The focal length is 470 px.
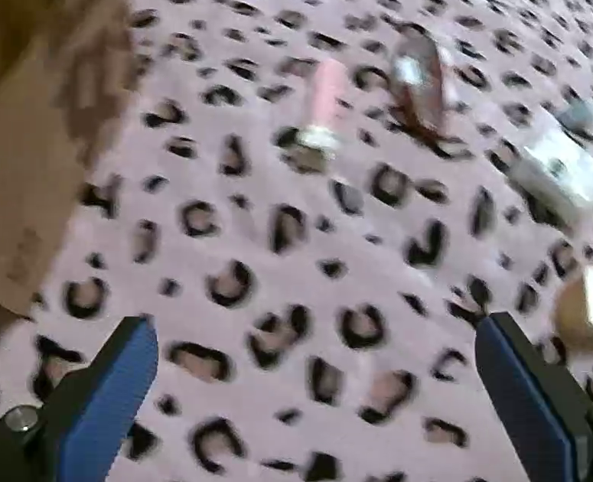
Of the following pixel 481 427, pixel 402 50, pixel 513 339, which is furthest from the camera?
pixel 402 50

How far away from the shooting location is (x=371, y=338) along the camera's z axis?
31.8cm

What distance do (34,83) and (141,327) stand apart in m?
0.201

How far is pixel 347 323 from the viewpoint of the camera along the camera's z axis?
0.322 metres

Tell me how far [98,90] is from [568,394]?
0.347 m

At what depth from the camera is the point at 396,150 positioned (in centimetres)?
38.0

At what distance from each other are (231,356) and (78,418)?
0.231 metres

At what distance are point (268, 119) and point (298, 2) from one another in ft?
0.588

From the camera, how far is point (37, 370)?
285 mm

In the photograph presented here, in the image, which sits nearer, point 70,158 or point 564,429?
point 564,429

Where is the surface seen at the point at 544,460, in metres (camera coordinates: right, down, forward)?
(0.046, 0.043, 0.074)

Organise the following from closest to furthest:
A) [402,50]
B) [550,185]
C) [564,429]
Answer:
1. [564,429]
2. [550,185]
3. [402,50]

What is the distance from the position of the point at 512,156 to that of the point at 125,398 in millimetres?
383

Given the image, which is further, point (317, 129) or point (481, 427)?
point (317, 129)

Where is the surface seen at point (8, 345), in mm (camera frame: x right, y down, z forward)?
(-209, 80, 291)

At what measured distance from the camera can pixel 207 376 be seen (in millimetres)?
299

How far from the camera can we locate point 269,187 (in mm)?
360

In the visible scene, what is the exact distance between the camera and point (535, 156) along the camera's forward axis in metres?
0.345

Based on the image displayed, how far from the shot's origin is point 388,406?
11.68 inches

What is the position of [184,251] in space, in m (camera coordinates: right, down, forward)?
(-0.081, 0.008, 0.336)

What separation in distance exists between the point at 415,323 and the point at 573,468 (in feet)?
0.855

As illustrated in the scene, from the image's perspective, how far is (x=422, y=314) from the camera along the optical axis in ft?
1.064

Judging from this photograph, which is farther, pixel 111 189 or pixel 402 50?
pixel 402 50
